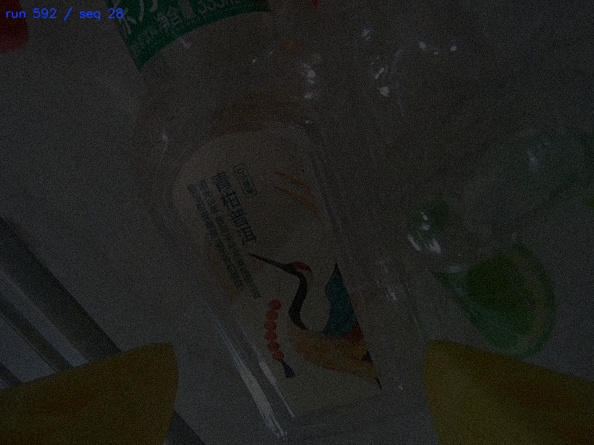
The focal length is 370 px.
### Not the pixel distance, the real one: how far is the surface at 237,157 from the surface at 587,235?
Approx. 82 mm

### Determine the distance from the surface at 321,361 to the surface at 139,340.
Approx. 111 mm

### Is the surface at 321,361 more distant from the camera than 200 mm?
Nope

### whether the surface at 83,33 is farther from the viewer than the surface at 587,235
Yep

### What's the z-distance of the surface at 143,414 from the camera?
Approx. 75 mm

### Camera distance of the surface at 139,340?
Approx. 170 mm

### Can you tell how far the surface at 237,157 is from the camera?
Approx. 81 mm

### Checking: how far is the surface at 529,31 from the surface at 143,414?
Approx. 158 mm

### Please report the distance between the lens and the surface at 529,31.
Approx. 121 mm

